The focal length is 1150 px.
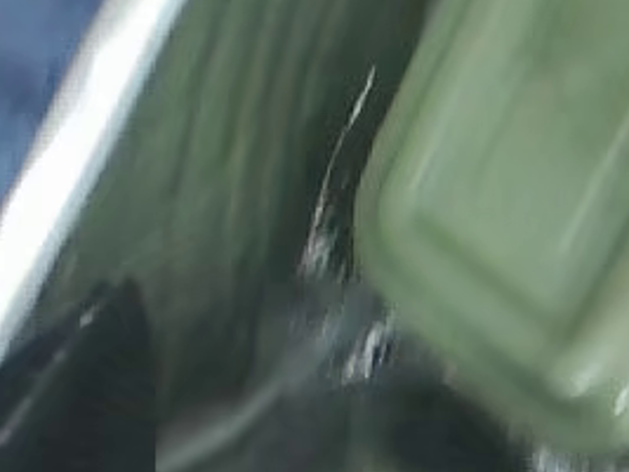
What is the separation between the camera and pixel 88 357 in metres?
0.104

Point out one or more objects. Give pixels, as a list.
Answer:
- lunch box (587,201)

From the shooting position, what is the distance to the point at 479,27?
255 millimetres

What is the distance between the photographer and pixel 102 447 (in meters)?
0.108

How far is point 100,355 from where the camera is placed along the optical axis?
0.349 ft

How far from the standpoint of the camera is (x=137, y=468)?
119 mm

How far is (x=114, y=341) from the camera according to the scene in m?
0.109

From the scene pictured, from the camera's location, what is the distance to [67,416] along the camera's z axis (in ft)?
0.328

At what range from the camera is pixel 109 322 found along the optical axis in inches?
4.27
